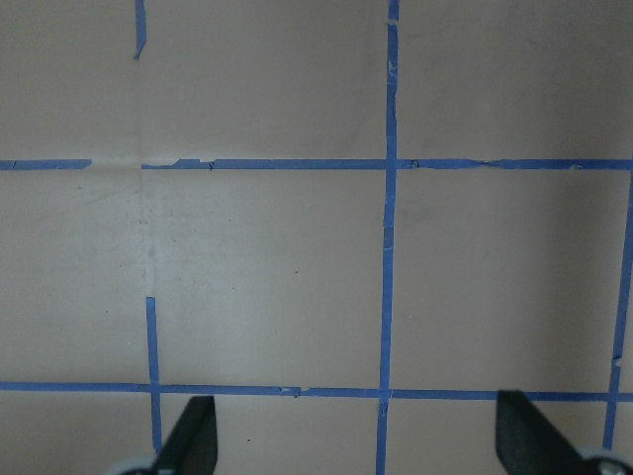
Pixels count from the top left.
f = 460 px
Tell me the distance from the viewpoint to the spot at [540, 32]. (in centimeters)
43.1 cm

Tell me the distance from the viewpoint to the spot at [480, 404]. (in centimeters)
48.4 cm

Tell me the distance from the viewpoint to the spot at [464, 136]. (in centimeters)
44.7 cm

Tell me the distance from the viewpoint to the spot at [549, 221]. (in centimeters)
45.5 cm

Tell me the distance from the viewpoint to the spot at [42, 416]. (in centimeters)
50.4 cm

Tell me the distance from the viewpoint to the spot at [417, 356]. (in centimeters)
47.9 cm

